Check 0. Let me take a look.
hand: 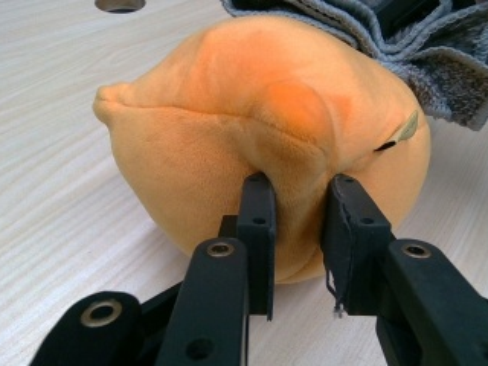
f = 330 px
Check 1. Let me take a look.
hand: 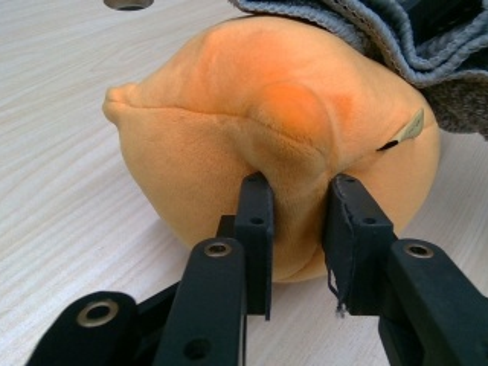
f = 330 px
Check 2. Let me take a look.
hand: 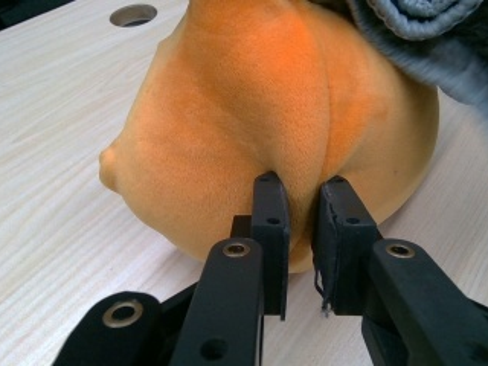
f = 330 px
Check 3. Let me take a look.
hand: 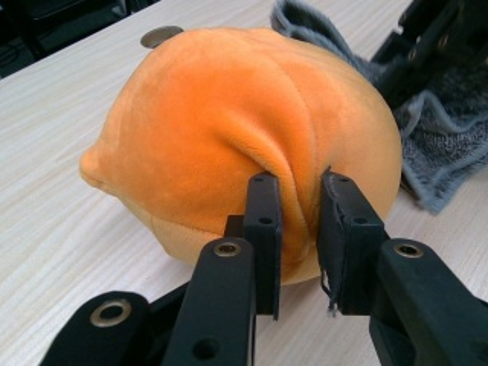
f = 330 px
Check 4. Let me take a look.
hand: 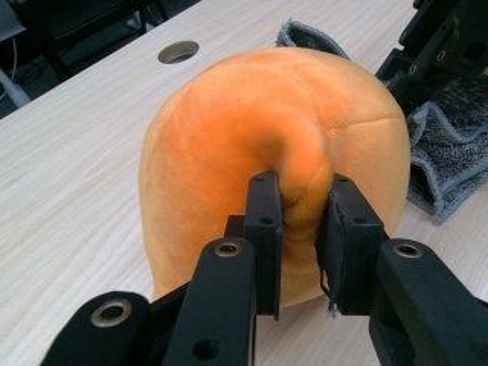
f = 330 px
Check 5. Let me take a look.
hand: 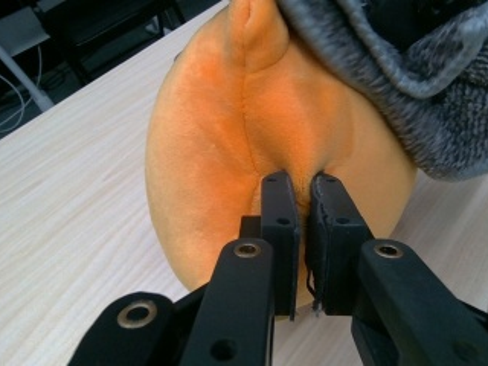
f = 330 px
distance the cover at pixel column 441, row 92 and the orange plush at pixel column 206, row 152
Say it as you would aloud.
nine centimetres

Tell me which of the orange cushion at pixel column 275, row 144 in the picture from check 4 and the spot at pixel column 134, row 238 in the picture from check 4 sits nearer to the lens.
the orange cushion at pixel column 275, row 144 in the picture from check 4

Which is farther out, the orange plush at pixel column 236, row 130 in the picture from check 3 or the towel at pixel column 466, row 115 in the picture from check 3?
the towel

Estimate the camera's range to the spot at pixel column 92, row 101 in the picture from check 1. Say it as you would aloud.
twenty-five centimetres

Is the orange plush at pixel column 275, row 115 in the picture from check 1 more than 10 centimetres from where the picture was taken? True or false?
false

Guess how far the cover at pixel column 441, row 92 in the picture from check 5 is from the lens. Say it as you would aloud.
eleven centimetres

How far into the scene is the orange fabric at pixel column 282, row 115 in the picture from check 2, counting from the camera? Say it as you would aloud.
ten centimetres

